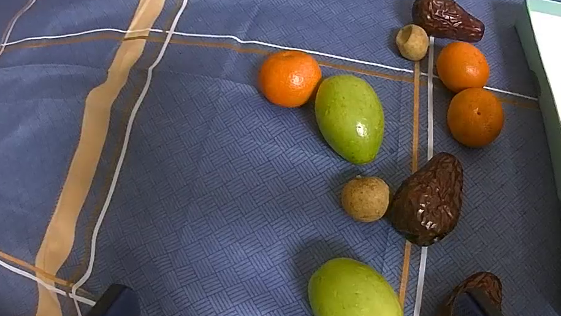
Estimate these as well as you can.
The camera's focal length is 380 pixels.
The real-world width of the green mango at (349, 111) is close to 0.036 m.
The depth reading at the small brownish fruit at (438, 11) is 0.219 m.
